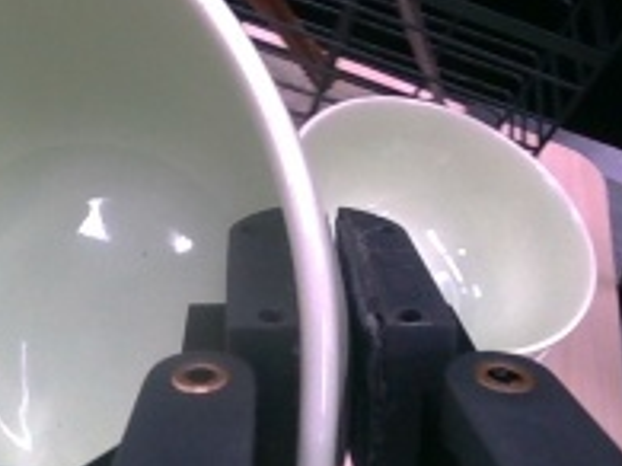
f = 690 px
Query: What's the distance to the spot at pixel (569, 362) from the camera position? Tell me briefly.
Result: Depth: 35.1 cm.
Query: What's the distance to the spot at pixel (49, 30) from the camera position? Tell me briefly.
Result: Depth: 13.1 cm.
Query: What's the distance to the spot at pixel (97, 177) from the camera position? Tell me briefly.
Result: Depth: 15.8 cm.
